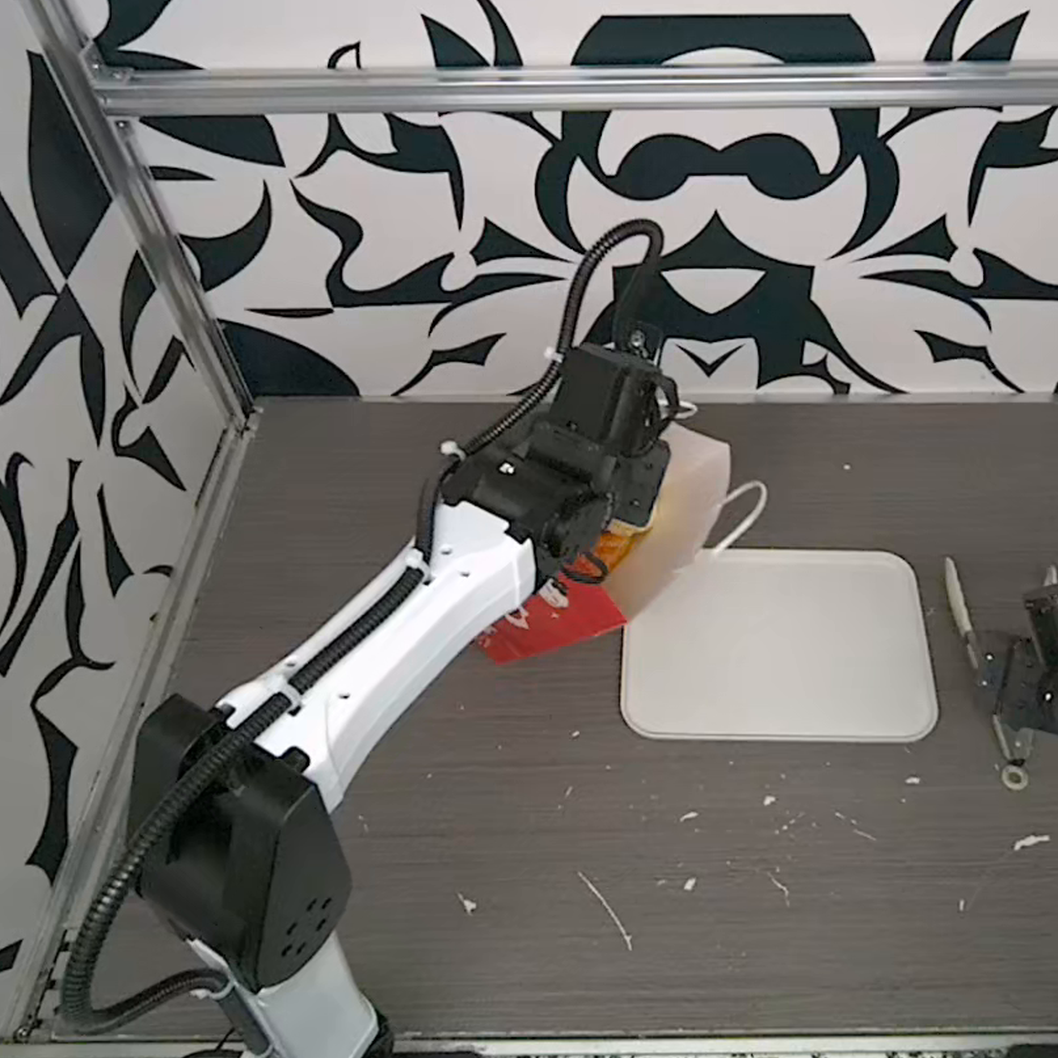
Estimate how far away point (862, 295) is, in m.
1.17
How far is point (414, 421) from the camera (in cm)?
125.3
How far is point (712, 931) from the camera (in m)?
0.84
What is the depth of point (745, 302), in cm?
117.2
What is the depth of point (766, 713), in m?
0.95
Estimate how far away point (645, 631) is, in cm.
100.4
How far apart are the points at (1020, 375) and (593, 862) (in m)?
0.80
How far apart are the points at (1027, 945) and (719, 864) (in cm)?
26.5
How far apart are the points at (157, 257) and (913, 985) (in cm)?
104.4
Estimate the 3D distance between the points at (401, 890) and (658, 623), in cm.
34.2
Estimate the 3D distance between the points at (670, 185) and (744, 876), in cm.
69.2
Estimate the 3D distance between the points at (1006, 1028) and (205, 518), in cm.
99.4
